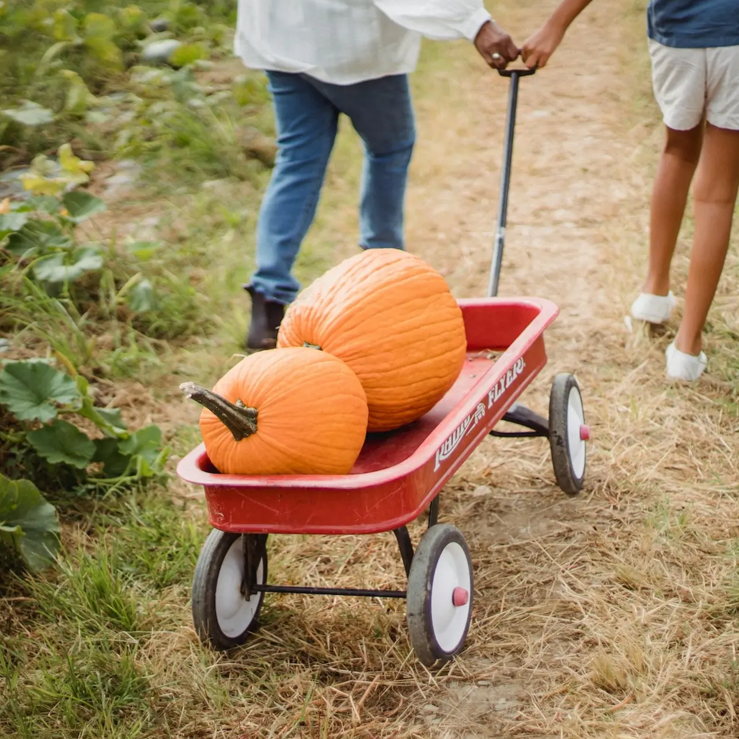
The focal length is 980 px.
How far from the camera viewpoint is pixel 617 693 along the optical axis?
2070 mm

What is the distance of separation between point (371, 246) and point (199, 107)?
1.92 metres

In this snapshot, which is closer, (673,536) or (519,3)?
(673,536)

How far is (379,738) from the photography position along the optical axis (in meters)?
2.02

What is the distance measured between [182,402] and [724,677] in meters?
2.00

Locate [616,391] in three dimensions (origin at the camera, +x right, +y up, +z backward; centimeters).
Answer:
(82, -7, -324)

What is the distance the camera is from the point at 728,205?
3.03 meters

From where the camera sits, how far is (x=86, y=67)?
511cm

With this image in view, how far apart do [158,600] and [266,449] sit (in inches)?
27.0

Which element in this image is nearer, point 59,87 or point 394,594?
point 394,594

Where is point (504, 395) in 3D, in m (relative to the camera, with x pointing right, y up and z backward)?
(0.33, -0.06, -2.37)

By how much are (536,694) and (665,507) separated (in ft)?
2.55

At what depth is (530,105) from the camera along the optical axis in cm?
578

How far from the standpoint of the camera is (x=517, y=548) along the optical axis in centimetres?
260

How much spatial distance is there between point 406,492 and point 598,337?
6.06ft

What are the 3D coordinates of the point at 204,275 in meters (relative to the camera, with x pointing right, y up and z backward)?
(-0.68, 0.39, -4.03)

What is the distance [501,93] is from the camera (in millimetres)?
6044

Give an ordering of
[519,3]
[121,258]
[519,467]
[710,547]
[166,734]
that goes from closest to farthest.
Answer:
[166,734] < [710,547] < [519,467] < [121,258] < [519,3]

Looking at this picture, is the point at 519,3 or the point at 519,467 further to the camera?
the point at 519,3

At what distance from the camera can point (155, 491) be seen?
285 centimetres

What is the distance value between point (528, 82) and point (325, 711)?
4.99 m

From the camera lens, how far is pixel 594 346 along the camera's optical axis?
3.53 meters

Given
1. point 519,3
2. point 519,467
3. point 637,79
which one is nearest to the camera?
point 519,467
